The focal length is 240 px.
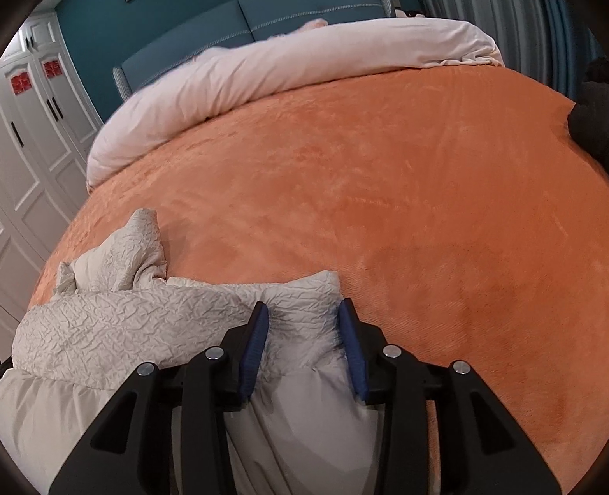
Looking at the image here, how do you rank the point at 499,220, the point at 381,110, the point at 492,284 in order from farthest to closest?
the point at 381,110 > the point at 499,220 > the point at 492,284

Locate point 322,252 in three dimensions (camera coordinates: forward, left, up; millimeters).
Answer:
(159, -12, -3)

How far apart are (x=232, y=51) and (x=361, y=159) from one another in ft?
2.03

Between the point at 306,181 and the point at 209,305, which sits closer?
the point at 209,305

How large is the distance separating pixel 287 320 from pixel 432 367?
76mm

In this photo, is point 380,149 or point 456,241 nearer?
point 456,241

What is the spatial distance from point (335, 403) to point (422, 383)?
44mm

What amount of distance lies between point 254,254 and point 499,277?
0.17 metres

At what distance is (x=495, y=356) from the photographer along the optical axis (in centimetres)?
8.1

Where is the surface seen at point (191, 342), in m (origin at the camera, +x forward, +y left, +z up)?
(0.109, 0.059, -0.050)

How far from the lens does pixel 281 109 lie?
426 mm

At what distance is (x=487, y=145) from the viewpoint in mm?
188

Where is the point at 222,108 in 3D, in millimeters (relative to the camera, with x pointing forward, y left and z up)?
(594, 239, 409)

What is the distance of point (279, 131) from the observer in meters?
0.34

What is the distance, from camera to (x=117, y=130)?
1.929 feet

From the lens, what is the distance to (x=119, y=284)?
0.511 feet

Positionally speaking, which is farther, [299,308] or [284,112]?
[284,112]

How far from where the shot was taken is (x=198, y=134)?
0.53 m

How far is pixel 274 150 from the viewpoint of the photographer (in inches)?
11.45

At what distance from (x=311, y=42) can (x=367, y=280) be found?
2.094ft

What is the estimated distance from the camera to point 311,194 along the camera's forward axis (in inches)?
8.02

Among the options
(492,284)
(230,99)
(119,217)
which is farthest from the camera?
(230,99)

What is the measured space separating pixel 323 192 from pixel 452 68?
65.8 centimetres
